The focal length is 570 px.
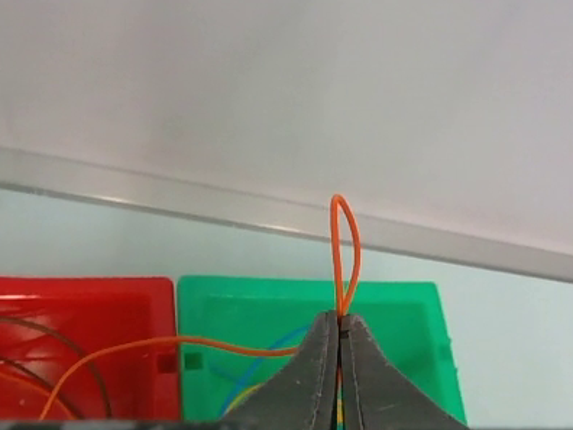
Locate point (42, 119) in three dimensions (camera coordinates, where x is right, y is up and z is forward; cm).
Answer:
(-12.6, 4.9, 31.3)

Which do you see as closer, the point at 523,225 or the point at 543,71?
the point at 543,71

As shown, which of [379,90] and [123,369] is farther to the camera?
[379,90]

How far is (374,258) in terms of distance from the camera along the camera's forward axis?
14.06 inches

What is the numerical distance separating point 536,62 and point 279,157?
0.146 meters

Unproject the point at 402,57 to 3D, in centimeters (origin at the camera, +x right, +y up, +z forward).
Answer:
(5.4, 7.3, 26.5)

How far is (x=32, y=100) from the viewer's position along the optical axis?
301 millimetres

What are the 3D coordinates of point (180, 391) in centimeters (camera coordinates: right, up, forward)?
(-3.8, -6.4, 20.6)

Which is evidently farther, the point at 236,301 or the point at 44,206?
the point at 44,206

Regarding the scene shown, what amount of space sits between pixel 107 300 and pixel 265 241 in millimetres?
139

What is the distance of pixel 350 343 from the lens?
0.377 ft

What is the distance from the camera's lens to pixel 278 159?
338 millimetres

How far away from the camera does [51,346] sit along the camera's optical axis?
0.792 feet

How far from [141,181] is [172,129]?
4.8 centimetres

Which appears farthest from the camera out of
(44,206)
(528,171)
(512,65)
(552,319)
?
(552,319)

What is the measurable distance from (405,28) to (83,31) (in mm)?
140

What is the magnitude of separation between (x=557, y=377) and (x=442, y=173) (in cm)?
15.9

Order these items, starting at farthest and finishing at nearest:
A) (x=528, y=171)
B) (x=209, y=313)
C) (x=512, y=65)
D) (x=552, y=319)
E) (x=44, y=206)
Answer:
(x=552, y=319), (x=528, y=171), (x=44, y=206), (x=512, y=65), (x=209, y=313)

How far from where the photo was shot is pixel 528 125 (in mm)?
302

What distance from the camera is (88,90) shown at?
0.962 ft

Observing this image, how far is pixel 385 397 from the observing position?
0.086 meters

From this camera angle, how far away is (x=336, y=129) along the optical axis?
312 millimetres

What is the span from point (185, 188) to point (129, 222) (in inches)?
1.80
